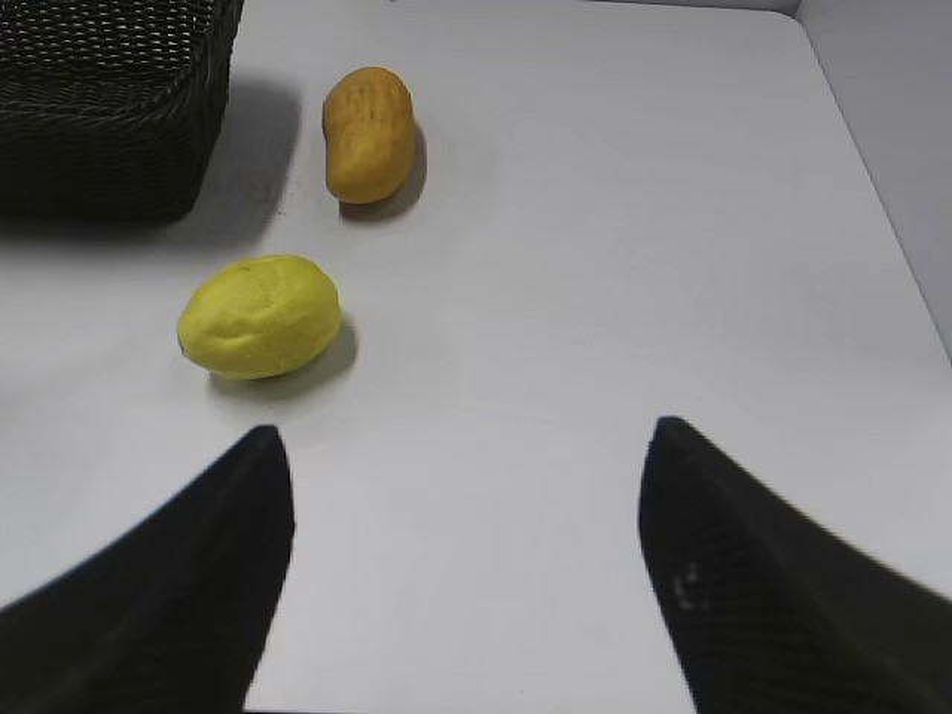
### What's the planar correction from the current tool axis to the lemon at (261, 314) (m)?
Left: 0.101m; down: 0.071m

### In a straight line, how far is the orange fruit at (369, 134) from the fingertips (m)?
0.384m

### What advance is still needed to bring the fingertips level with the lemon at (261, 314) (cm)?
23.9cm

